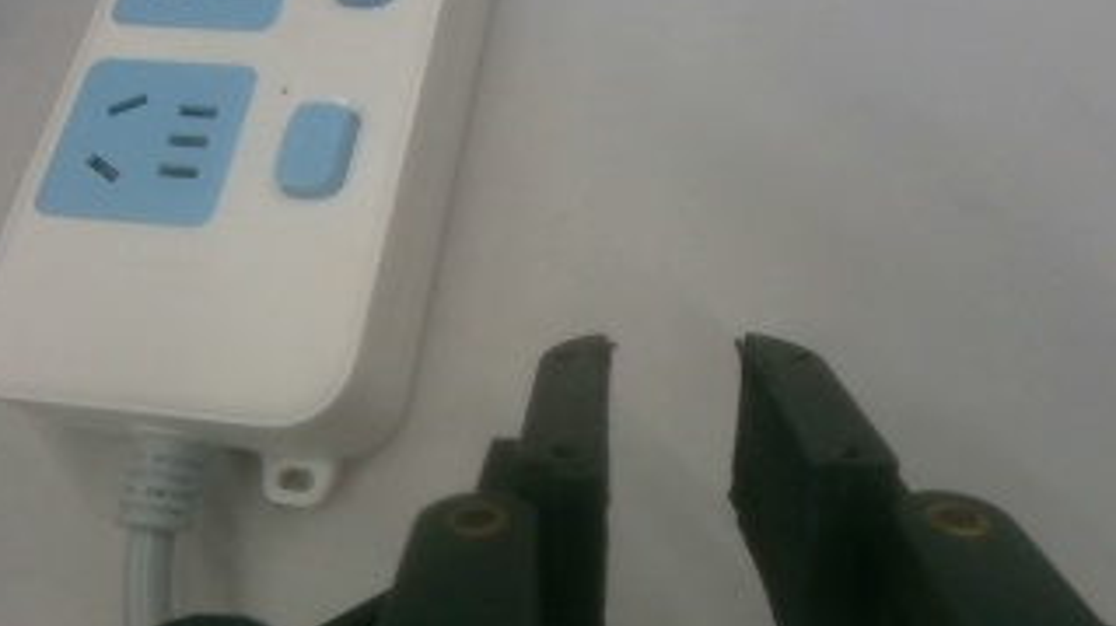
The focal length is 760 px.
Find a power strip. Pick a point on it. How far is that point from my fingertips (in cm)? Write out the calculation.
Where the fingertips would meet: pixel (667, 390), depth ≈ 11.2 cm
Power strip: pixel (204, 295), depth ≈ 12.7 cm
Ahead = object depth − fingertip depth = 12.7 − 11.2 = 1.5 cm
Right of the fingertips ≈ -7.6 cm
Down from the fingertips ≈ -1.5 cm
Distance = √(ahead² + right² + down²) = √(1.5² + (-7.6)² + (-1.5)²) = 7.9 cm
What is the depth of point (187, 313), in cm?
12.6
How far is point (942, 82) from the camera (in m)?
0.17
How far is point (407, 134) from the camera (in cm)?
13.6
